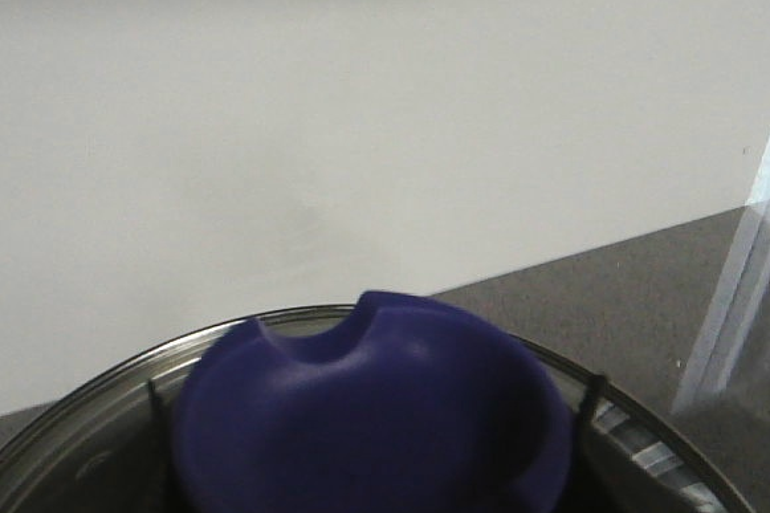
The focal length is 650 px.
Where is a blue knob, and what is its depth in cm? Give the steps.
Pixel: (387, 451)
Edge pixels: (174, 432), (570, 448)
Span in the image = √((570 − 174)² + (448 − 432)²) = 396 px
True span ≈ 5.3 cm
Distance = focal length × true span / span in the image = 650 × 5.3 / 396 = 8.7 cm
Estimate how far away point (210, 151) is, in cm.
38.6
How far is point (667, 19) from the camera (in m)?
0.51
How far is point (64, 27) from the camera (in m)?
0.32
